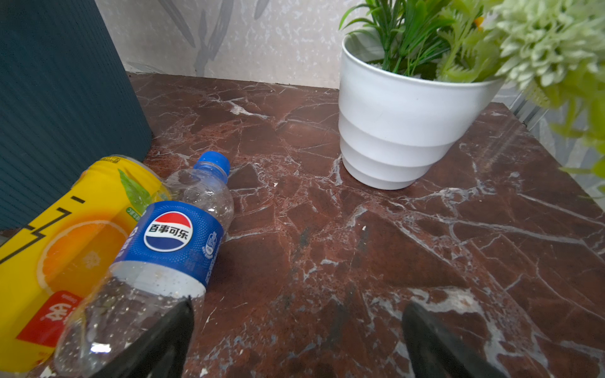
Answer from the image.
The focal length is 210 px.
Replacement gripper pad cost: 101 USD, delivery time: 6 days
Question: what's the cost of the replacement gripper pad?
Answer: The replacement gripper pad costs 101 USD.

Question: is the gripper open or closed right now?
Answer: Open

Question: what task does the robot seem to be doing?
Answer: Probably reaching to pick up a drink

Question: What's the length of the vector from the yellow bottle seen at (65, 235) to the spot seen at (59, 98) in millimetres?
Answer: 107

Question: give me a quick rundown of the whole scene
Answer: A dark reddish-brown marble-look surface holds a clear plastic bottle with a blue label and cap, lying next to a yellow package with an orange fruit picture on the left. A white ribbed pot with green plants and pale flowers stands at the upper right, and a dark blue object is at the upper left. Two dark, blurry gripper fingers show at the bottom edge.

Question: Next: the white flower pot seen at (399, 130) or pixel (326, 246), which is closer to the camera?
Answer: white flower pot seen at (399, 130)

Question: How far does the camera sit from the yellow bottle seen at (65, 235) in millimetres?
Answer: 134

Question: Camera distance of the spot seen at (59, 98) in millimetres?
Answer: 166

